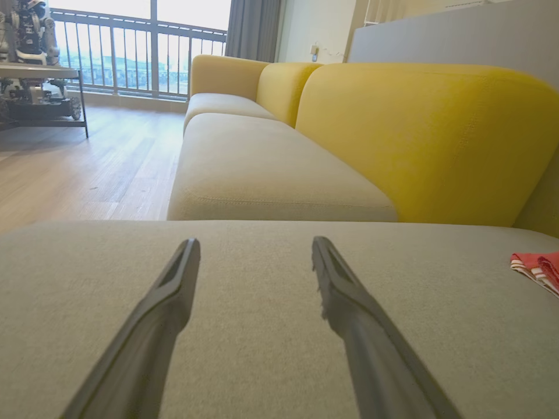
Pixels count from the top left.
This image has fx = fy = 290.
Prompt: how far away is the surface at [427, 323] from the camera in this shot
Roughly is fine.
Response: 0.30 m.

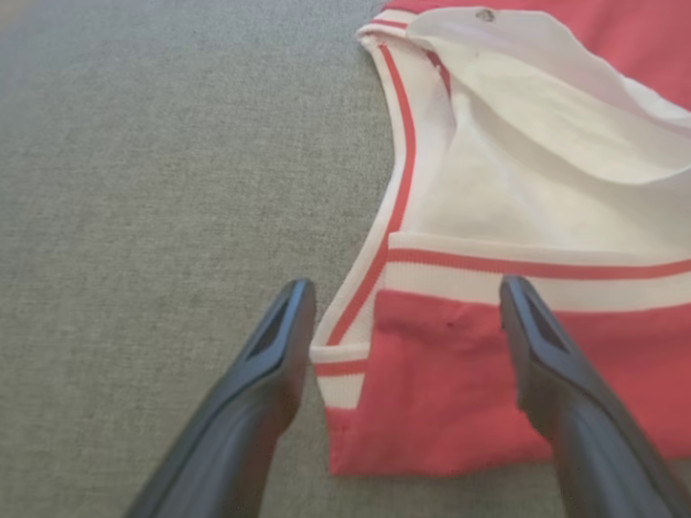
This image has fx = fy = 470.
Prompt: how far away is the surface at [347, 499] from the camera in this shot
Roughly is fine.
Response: 0.13 m.

